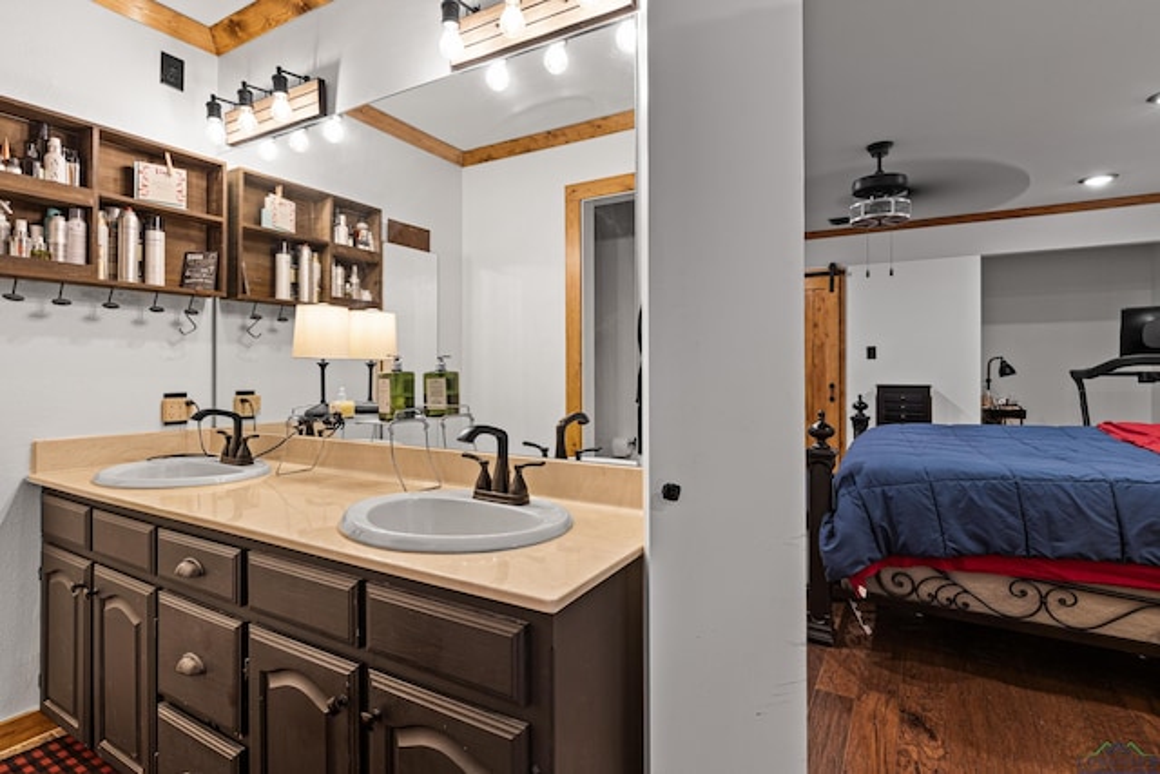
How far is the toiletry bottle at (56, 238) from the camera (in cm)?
192.7
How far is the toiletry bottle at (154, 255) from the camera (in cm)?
216.4
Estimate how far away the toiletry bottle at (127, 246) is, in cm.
209.2
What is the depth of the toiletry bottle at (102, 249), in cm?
203.1
